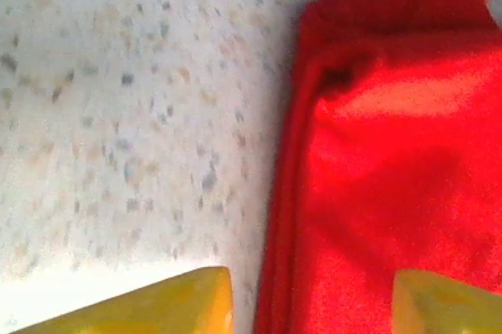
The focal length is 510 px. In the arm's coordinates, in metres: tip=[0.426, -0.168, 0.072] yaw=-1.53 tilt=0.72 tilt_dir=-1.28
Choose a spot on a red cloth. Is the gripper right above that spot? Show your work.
Red cloth: pixel (452, 147)
Going straight down, the gripper lands at: (167, 184)
Offset right in the image ≈ 0.097 m
Offset up in the image ≈ -0.009 m (measured parallel to the ground, though from here the point appears above the landing spot)
Image right, in the arm's axes = (cos(yaw), sin(yaw)) = (cos(-1.53), sin(-1.53)) = (0.041, -0.999)
Image up, in the arm's axes = (-sin(yaw), cos(yaw)) = (0.999, 0.041)
Move = offset right × image right + offset up × image up = 0.097 × (0.041, -0.999) + (-0.009) × (0.999, 0.041) = (-0.005, -0.097) m
Goal = tip + move = (0.426, -0.168) + (-0.005, -0.097) = (0.421, -0.265) m
Distance to move = √((-0.005)² + (-0.097)²) = 0.097 m
Lined up (within 0.02 m)? 0.097 ≥ 0.02, so no
